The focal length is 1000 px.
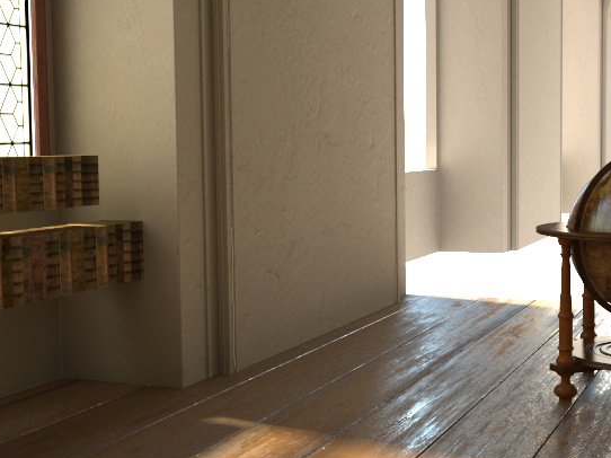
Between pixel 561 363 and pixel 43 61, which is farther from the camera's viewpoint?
pixel 43 61

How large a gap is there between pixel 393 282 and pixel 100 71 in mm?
3928

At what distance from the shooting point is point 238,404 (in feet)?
19.1

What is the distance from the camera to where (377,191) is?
29.1 ft

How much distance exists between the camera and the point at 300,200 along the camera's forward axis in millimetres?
7489

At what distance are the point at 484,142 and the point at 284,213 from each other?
6.66 m

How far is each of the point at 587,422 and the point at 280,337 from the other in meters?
2.64

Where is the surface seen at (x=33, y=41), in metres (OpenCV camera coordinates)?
(-1.66, -1.15, 6.30)

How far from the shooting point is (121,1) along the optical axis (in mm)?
6232

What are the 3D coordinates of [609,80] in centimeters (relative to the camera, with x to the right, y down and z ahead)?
(652, -319, 2097)

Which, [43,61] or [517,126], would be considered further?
[517,126]

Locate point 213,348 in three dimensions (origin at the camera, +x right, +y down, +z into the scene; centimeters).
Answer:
(-59, 77, 659)

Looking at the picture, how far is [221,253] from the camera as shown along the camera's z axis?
21.5 feet

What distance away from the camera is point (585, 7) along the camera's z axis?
2015 centimetres

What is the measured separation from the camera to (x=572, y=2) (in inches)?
798

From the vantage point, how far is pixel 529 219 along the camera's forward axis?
1433 cm

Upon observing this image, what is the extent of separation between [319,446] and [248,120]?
8.41ft

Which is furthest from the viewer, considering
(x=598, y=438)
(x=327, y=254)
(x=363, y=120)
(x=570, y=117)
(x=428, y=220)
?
(x=570, y=117)

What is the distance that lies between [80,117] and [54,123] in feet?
0.66

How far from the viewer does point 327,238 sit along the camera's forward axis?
7.94 metres

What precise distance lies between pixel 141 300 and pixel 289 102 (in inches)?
74.1

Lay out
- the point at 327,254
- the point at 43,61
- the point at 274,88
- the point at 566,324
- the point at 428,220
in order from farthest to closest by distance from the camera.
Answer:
the point at 428,220, the point at 327,254, the point at 274,88, the point at 43,61, the point at 566,324

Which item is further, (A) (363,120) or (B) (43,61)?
(A) (363,120)
